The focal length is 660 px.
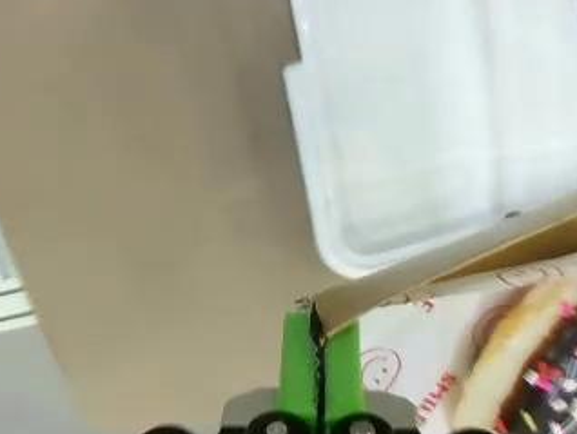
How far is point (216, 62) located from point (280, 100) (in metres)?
0.055

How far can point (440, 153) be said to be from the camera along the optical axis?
0.511 metres

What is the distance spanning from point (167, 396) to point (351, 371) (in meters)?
0.481

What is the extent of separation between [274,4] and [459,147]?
18.6 centimetres

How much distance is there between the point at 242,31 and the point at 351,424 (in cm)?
39.1

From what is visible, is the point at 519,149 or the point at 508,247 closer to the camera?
the point at 508,247

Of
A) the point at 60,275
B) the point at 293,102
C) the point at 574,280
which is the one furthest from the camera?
the point at 60,275

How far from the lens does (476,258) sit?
15.5 cm

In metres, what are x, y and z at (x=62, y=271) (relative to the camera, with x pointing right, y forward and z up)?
(-0.181, 0.507, -0.045)

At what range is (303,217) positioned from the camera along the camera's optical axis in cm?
52.3

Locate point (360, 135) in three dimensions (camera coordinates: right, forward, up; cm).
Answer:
(5.4, 49.5, 6.2)

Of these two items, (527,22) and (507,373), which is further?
(527,22)

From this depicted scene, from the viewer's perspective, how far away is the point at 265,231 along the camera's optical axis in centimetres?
52.2

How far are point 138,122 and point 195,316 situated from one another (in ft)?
0.563

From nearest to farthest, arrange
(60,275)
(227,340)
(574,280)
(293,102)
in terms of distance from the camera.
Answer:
1. (574,280)
2. (293,102)
3. (60,275)
4. (227,340)

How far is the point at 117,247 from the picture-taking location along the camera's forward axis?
50.8 cm

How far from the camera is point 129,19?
1.449 ft

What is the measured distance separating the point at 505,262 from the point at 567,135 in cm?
41.7

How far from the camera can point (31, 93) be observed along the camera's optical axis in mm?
450

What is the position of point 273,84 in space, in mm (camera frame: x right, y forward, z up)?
(-11, 477, 97)

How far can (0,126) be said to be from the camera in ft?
1.492

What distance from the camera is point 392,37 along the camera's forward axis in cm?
47.0

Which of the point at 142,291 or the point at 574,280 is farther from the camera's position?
the point at 142,291
